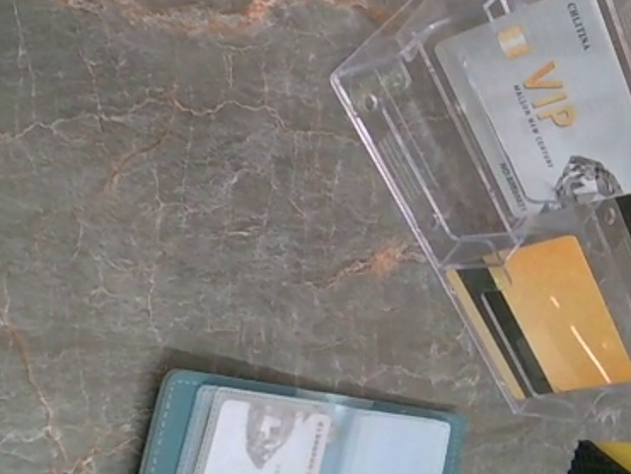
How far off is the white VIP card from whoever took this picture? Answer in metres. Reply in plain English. 0.261 meters from the camera.
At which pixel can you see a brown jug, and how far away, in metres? I'd need a view that shows the brown jug, and this one doesn't.
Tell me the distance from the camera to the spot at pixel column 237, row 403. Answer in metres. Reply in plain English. 0.225 meters, roughly.
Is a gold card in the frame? Yes
